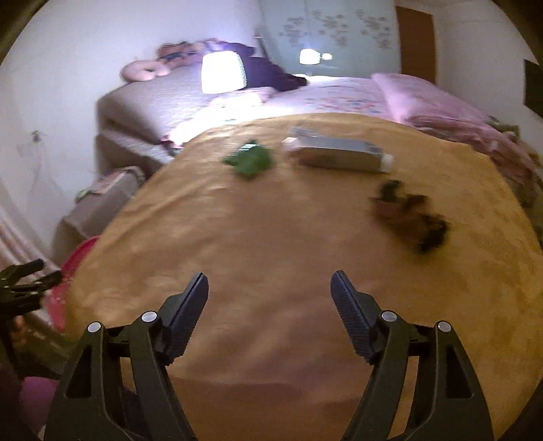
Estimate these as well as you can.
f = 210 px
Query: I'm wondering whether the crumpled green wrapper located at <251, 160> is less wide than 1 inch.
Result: no
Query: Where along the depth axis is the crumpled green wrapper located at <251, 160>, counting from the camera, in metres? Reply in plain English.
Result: The crumpled green wrapper located at <251, 160> appears at a camera distance of 0.240 metres.
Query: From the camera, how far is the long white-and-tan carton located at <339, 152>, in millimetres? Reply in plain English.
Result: Looking through the camera, the long white-and-tan carton located at <339, 152> is about 212 millimetres away.
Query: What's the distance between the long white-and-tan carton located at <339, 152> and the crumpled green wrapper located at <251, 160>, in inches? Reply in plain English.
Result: As the crow flies, the long white-and-tan carton located at <339, 152> to the crumpled green wrapper located at <251, 160> is 4.0 inches.
